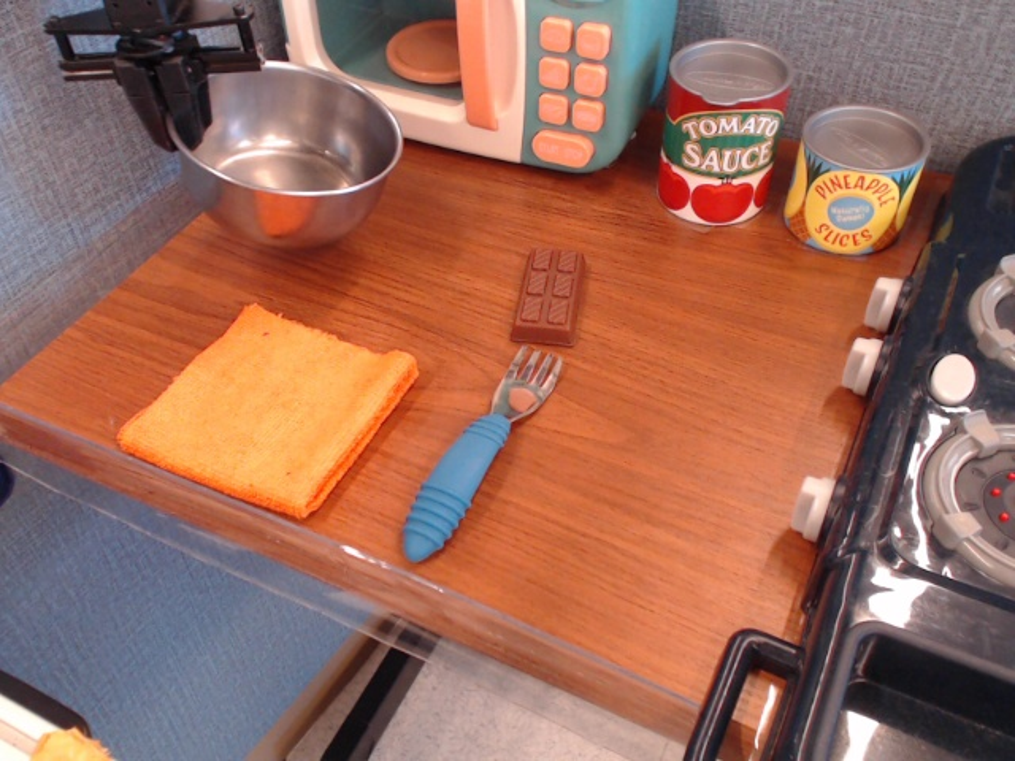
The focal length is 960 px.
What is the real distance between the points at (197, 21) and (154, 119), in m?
0.058
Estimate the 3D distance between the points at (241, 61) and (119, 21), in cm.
5.6
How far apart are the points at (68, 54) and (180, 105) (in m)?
0.058
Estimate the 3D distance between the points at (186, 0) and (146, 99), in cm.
5.1
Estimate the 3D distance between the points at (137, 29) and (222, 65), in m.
0.041
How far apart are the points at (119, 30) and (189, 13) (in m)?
0.033
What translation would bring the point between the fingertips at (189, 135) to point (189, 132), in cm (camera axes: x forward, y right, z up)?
-1.7, 0.6, -0.3
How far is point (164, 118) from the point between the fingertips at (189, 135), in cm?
1.8
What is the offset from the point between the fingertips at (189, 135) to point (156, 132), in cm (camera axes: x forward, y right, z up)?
-1.6, -1.1, -0.2
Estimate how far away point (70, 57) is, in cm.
47.1
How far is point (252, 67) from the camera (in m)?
0.467
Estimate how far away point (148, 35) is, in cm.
45.0
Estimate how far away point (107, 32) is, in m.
0.453
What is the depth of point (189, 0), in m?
0.468
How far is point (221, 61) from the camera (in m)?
0.466
